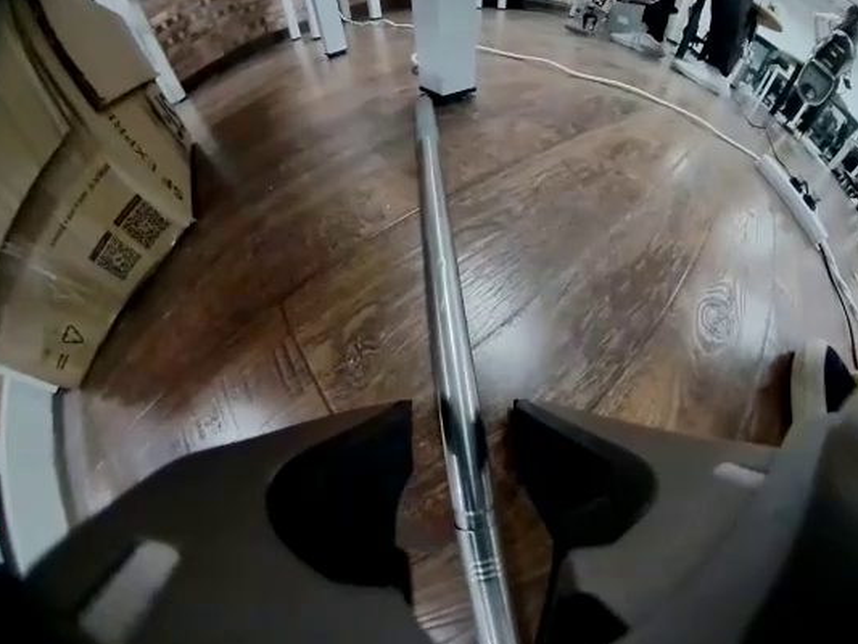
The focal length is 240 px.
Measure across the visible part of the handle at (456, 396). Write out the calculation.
Real size ≈ 2.2 cm
Edge pixels: (437, 400), (479, 393)
Size in pixels = √((479 - 437)² + (400 - 393)²) = 43 px
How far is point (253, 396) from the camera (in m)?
0.110
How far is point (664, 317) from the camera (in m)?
0.132
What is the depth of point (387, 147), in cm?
20.5
